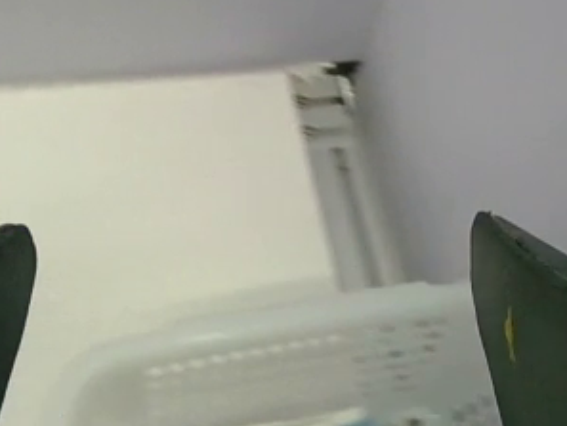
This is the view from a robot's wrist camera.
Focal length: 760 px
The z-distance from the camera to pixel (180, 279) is 0.506 meters.
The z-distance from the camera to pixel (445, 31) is 0.494 meters.
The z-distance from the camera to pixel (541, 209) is 0.419 meters.
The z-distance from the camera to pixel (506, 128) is 0.442 meters.
